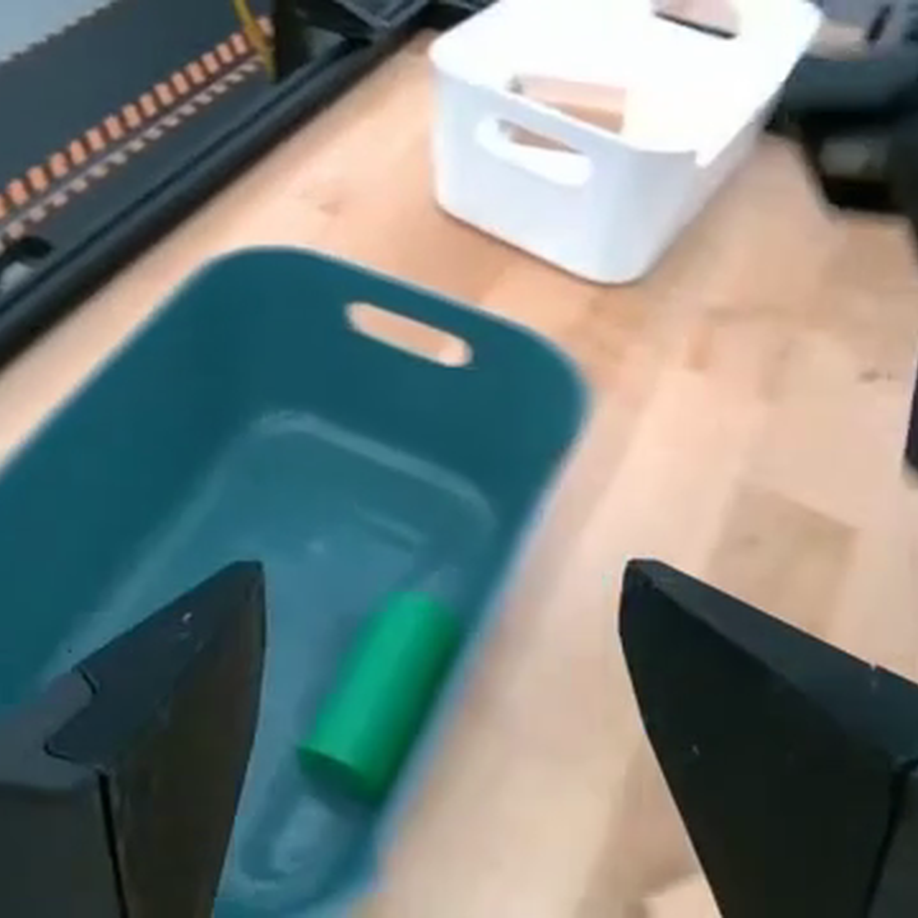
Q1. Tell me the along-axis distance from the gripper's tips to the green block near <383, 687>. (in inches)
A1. 4.5 in

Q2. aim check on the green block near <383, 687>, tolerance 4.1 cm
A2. no

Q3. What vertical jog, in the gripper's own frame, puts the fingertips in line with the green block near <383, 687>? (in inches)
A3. 3.6 in down

